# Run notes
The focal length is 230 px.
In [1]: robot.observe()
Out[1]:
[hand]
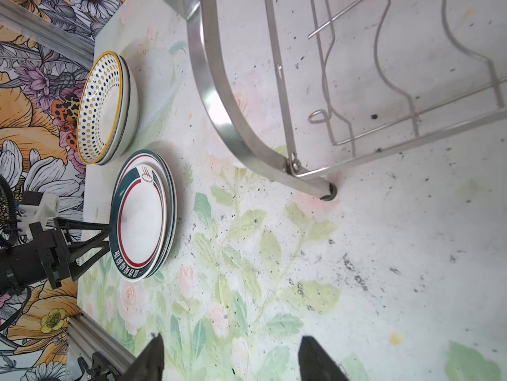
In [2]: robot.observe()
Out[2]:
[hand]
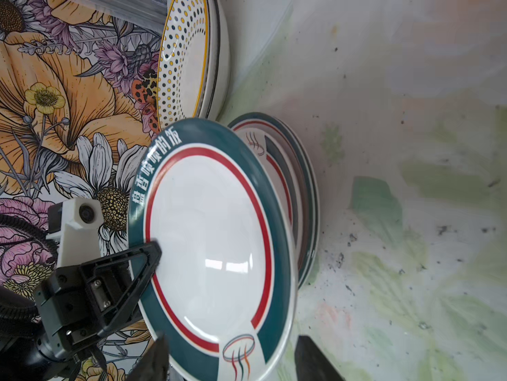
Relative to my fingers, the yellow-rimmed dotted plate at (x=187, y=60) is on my left.
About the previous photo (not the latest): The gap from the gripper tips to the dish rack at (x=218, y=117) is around ten centimetres.
